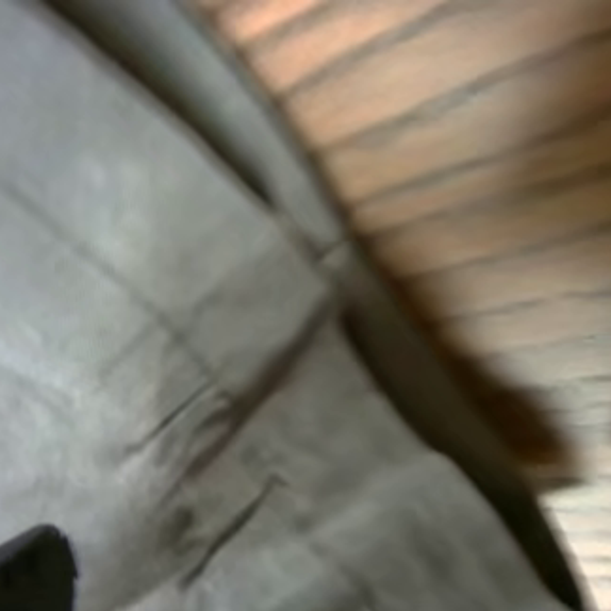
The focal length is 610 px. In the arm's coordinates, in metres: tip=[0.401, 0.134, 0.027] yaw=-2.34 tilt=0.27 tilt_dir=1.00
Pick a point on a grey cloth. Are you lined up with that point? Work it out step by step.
Grey cloth: at (51, 351)
Spot straight below the gripper: (393, 438)
Error right in the picture ≈ -0.078 m
Error up in the picture ≈ 0.010 m
Picture right, in the arm's axes = (cos(yaw), sin(yaw)) = (cos(-2.34), sin(-2.34)) = (-0.696, -0.718)
Picture up, in the arm's axes = (-sin(yaw), cos(yaw)) = (0.718, -0.696)
Move = error right * picture right + error up * picture up = -0.078 * (-0.696, -0.718) + 0.010 * (0.718, -0.696) = (0.061, 0.049) m
New position = tip + move = (0.401, 0.134) + (0.061, 0.049) = (0.462, 0.183) m
Distance to move = sqrt(0.061^2 + 0.049^2) = 0.078 m
Lined up (within 0.02 m)? 0.078 >= 0.02, so no
